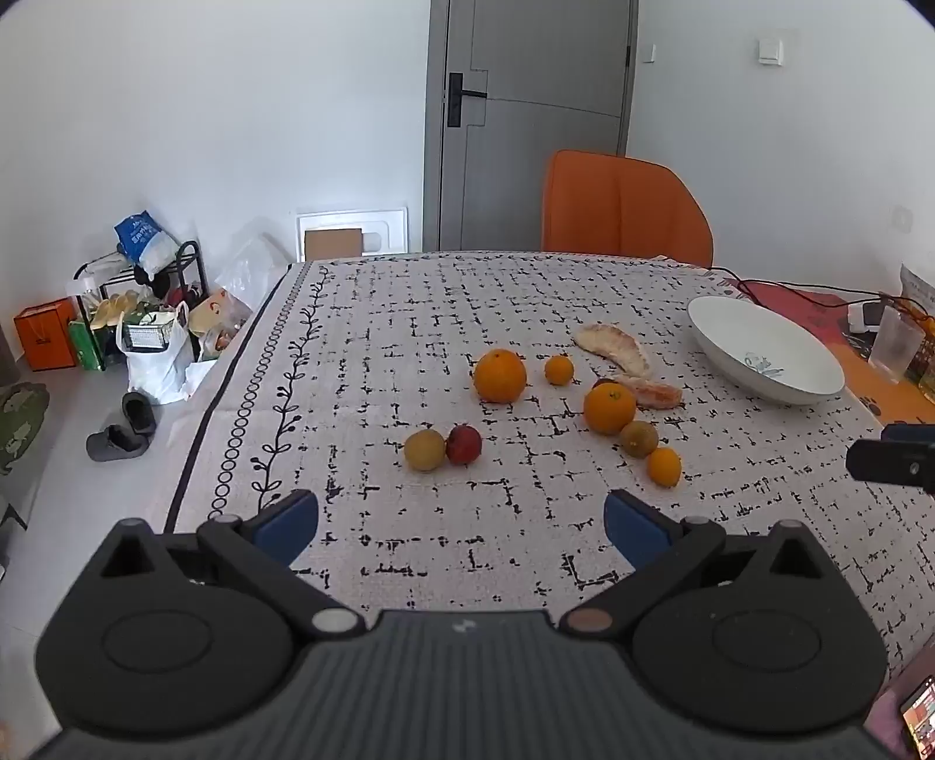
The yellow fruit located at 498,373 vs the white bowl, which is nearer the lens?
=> From the camera's viewpoint, the closer of the yellow fruit located at 498,373 and the white bowl is the yellow fruit.
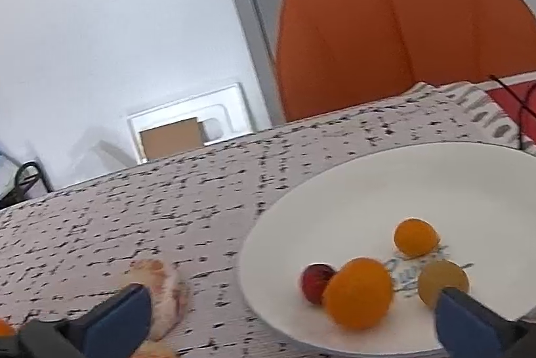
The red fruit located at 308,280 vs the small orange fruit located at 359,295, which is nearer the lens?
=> From the camera's viewpoint, the closer of the red fruit located at 308,280 and the small orange fruit located at 359,295 is the small orange fruit.
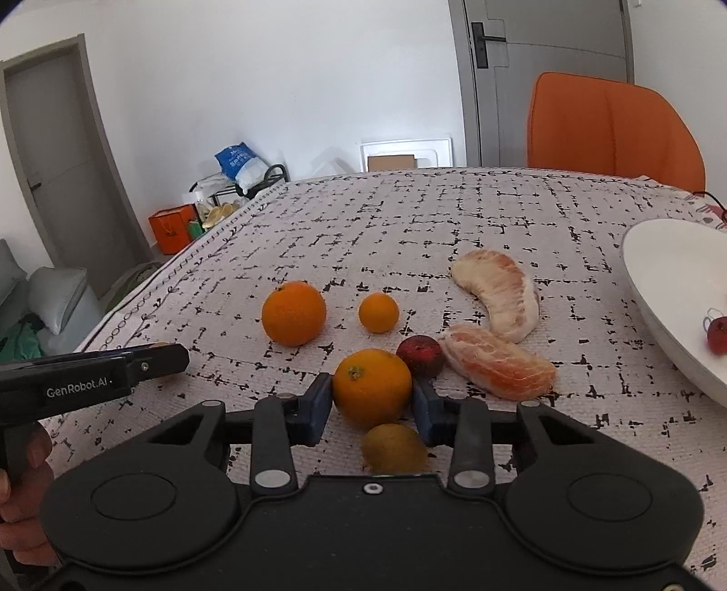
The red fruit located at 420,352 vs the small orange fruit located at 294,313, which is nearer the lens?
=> From the camera's viewpoint, the closer of the red fruit located at 420,352 and the small orange fruit located at 294,313 is the red fruit.
